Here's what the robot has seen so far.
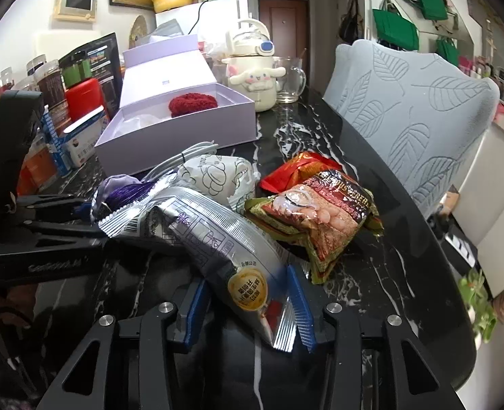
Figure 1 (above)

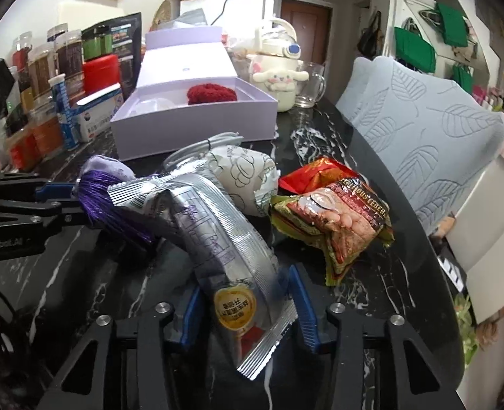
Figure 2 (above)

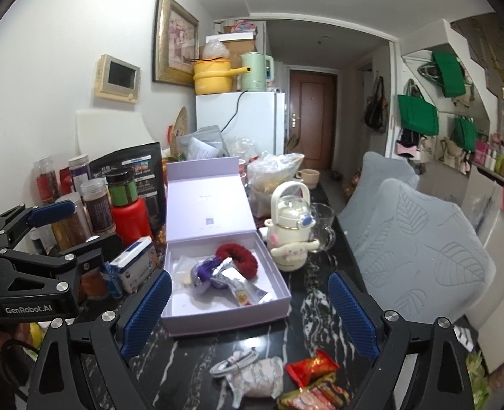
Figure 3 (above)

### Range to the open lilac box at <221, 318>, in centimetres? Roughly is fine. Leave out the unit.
30

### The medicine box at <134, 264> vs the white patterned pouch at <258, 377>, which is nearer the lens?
white patterned pouch

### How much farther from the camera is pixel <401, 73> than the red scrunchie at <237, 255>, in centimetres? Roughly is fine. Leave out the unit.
82

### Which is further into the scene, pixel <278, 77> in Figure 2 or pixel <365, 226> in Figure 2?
pixel <278, 77> in Figure 2

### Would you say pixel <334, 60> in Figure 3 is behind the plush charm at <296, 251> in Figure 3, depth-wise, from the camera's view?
Yes

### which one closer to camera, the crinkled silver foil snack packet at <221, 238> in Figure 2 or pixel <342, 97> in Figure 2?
crinkled silver foil snack packet at <221, 238> in Figure 2

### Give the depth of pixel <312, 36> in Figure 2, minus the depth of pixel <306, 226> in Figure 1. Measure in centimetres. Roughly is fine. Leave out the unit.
262

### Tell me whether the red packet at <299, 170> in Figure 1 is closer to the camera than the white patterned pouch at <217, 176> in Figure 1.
No

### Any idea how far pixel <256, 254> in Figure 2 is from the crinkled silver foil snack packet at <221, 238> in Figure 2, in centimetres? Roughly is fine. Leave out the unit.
2

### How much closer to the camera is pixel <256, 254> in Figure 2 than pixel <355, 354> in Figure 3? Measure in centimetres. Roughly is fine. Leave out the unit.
16

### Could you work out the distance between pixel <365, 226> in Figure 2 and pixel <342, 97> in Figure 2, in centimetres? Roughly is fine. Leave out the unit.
100

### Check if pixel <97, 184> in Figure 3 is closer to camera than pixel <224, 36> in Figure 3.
Yes

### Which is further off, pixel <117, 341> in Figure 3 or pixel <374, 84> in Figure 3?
pixel <374, 84> in Figure 3

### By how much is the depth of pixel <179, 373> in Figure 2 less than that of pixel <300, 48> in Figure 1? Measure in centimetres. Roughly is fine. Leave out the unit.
289

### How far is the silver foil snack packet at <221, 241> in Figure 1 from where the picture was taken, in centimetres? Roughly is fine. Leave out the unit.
10

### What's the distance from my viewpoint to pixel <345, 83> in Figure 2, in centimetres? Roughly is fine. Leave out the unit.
252

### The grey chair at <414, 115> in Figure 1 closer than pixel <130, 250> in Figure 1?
No

